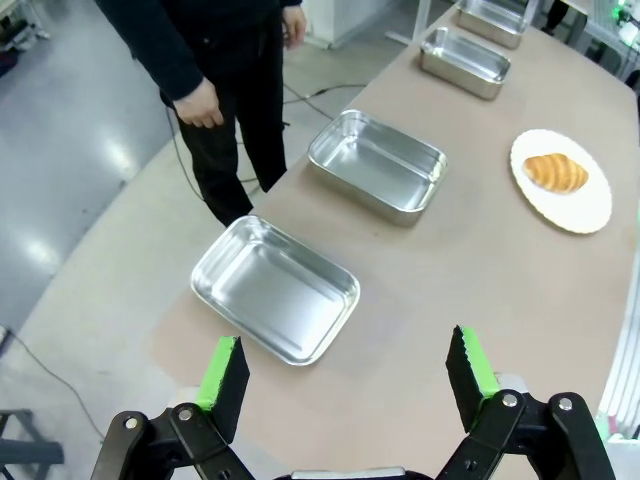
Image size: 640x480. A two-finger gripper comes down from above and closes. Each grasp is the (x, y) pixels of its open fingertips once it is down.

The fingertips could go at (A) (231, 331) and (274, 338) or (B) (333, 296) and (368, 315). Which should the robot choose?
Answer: B

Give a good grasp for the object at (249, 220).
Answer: [[282, 265], [333, 252]]

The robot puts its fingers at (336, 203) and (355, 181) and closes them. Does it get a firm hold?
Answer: Yes

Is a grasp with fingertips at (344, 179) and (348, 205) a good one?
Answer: No

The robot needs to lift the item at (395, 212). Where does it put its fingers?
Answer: [[342, 210], [356, 179]]

